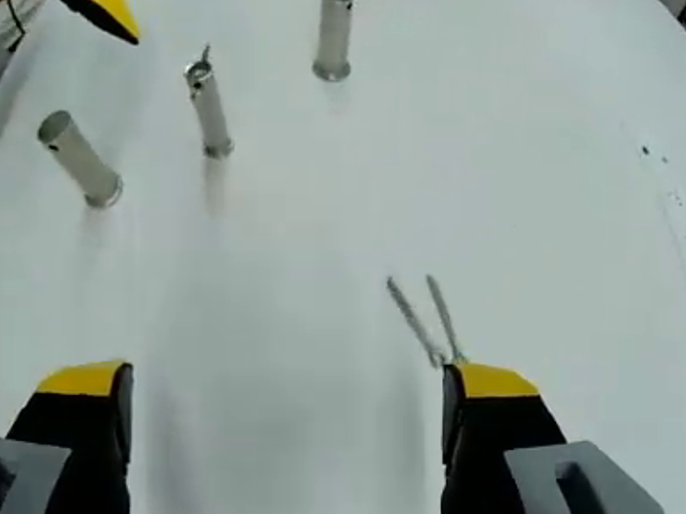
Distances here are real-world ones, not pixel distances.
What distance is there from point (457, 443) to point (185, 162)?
0.20 metres

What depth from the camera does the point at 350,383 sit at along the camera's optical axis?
17.2 cm

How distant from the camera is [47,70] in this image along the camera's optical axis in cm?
21.6

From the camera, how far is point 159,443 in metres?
0.15

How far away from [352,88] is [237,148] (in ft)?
0.29

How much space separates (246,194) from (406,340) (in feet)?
0.37

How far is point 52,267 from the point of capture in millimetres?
167

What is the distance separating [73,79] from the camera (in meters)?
0.21

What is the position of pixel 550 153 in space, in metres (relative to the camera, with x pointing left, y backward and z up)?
(-0.153, -0.237, 0.067)

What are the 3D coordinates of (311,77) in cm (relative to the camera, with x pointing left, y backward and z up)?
(1.8, -23.4, 12.1)

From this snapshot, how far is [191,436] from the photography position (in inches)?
6.00

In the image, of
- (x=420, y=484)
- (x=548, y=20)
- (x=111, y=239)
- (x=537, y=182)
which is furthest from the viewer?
(x=548, y=20)

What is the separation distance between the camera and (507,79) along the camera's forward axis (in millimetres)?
260

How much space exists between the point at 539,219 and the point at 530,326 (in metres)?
0.07

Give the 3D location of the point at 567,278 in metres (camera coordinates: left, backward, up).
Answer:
(-0.140, -0.204, -0.018)

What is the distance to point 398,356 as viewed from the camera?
0.586 feet

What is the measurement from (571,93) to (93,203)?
1.248 feet

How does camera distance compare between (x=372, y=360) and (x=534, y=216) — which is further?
(x=534, y=216)

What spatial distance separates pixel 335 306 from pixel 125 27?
194 mm

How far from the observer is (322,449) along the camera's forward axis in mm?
159

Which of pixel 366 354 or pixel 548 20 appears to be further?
pixel 548 20

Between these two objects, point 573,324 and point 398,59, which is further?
point 398,59

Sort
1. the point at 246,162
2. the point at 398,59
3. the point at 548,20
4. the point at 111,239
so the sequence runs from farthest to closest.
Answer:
the point at 548,20 → the point at 398,59 → the point at 246,162 → the point at 111,239
